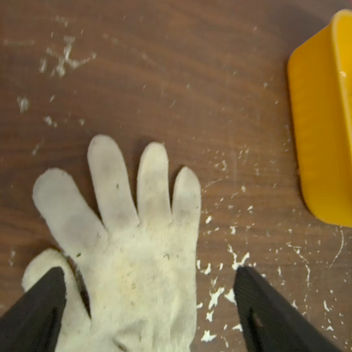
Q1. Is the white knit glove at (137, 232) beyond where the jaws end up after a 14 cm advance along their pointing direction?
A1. Nope

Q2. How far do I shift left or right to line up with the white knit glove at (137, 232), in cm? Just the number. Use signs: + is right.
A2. -0.8

